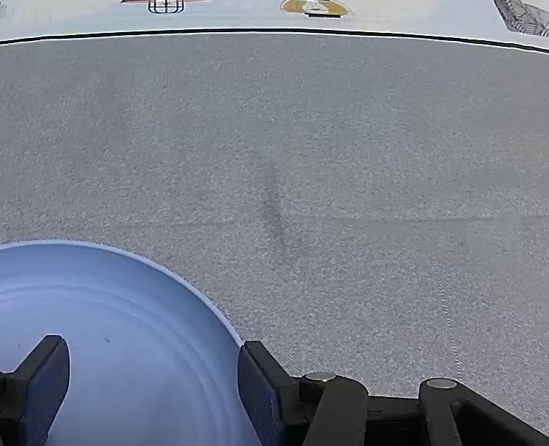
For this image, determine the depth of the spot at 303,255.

30.2cm

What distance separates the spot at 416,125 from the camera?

38.9cm

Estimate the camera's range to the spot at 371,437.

9.1cm

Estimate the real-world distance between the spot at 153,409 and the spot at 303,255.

11.8cm

